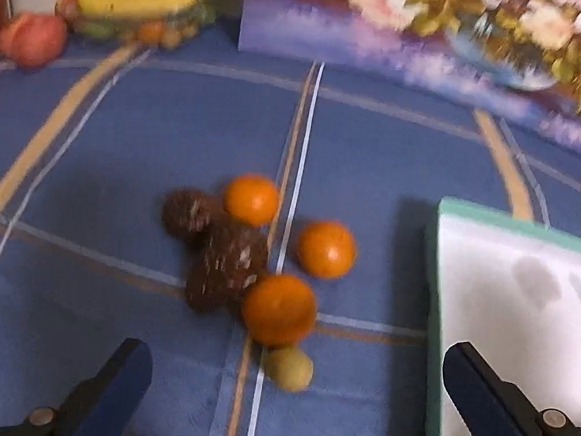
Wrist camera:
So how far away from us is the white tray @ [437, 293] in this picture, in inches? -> Somewhere near 7.5 in.
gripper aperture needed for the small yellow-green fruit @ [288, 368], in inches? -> Something like 1.0 in.
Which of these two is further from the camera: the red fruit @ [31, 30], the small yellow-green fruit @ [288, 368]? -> The red fruit, by depth.
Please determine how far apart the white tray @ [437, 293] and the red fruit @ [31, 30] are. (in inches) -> About 19.8 in.
